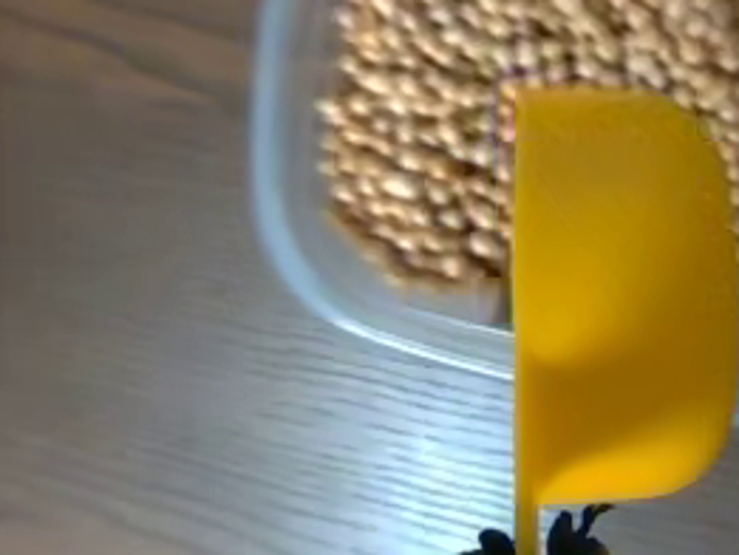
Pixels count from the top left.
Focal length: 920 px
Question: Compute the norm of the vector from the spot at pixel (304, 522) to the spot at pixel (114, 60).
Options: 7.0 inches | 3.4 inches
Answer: 7.0 inches

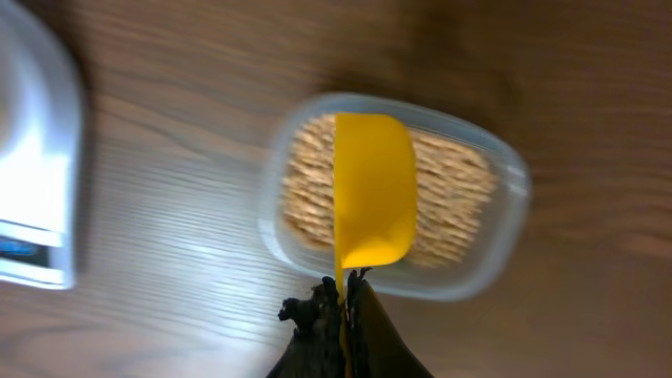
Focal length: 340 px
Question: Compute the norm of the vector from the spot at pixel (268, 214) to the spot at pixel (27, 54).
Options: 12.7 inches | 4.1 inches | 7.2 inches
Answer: 7.2 inches

